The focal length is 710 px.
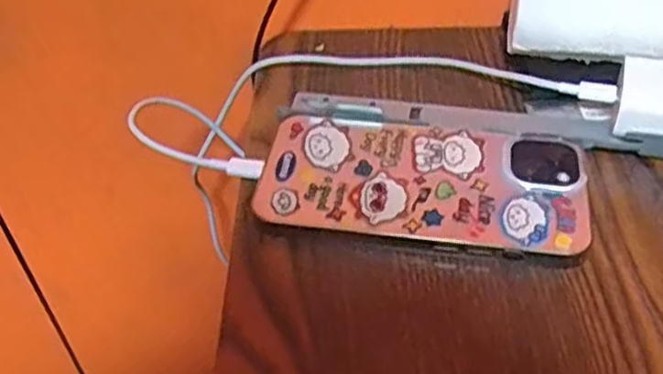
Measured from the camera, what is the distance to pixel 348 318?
0.278m

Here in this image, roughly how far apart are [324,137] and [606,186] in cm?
13.0

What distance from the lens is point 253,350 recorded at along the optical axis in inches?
10.47

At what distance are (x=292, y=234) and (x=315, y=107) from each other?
0.250ft

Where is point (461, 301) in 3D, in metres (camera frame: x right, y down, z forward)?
(0.052, 0.046, 0.283)

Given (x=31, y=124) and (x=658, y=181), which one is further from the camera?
(x=31, y=124)

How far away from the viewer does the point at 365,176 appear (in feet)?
1.037

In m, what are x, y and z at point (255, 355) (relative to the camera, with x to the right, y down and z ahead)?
(-0.028, 0.063, 0.264)

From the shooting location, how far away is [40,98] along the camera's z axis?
0.371 metres

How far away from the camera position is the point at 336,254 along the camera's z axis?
29.6 centimetres

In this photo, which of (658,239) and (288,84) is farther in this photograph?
(288,84)

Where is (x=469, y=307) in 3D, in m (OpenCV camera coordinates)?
(0.055, 0.048, 0.281)

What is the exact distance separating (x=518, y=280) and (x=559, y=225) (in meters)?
0.030

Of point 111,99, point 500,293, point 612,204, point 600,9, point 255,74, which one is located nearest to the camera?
point 500,293

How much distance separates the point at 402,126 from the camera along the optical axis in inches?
13.34

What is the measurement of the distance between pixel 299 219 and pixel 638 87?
0.168 m

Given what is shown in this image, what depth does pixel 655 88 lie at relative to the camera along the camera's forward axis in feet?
1.061

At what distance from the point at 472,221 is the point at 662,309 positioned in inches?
3.18

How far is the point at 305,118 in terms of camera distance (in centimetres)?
34.3

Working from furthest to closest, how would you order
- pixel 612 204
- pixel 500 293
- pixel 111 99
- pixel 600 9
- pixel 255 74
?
pixel 111 99 > pixel 255 74 > pixel 600 9 > pixel 612 204 > pixel 500 293

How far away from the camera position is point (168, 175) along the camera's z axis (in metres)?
0.526

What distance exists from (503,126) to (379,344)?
0.131 m

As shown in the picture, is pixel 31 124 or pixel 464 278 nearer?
pixel 464 278
